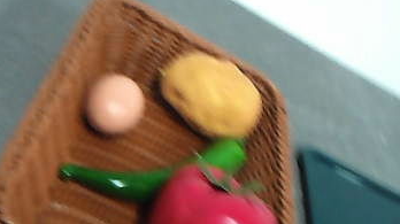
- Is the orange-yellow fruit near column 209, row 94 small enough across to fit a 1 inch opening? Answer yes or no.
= no
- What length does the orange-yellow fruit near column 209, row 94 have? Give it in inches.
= 3.5
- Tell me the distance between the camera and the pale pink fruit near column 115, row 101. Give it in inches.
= 14.9
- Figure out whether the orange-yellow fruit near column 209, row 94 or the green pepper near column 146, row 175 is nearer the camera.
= green pepper
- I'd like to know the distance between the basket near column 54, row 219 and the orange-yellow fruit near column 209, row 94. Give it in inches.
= 6.5
